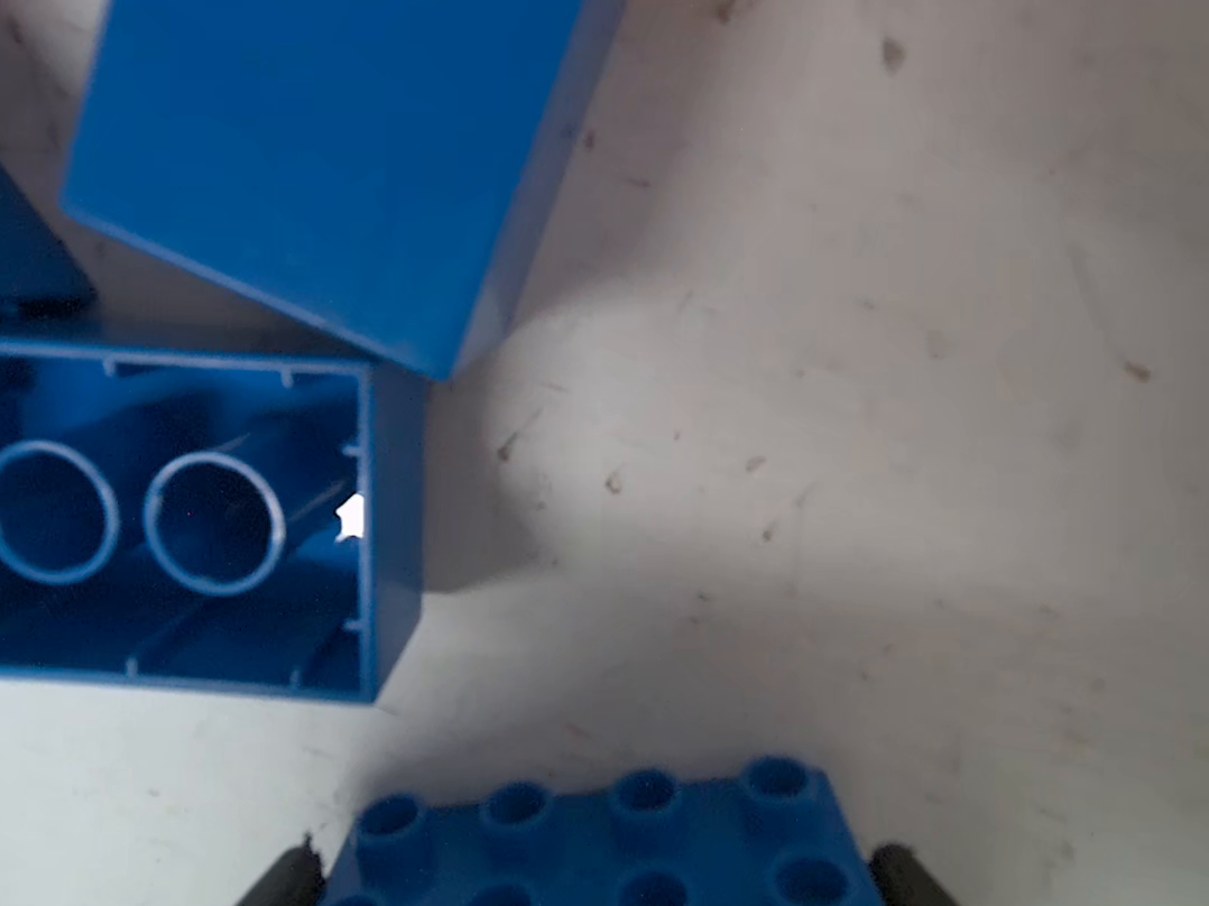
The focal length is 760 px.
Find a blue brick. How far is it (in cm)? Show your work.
Position in the image: (111, 484)
Opposite edges: (120, 683), (146, 337)
Size in pixels = sqrt((146 - 120)^2 + (683 - 337)^2) = 347 px
Physical size: about 3.2 cm
Depth = focal length * physical size / size in pixels = 760 * 3.2 / 347 = 7.0 cm
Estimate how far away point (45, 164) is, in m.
0.086
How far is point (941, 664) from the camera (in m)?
0.096
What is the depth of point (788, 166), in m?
0.084
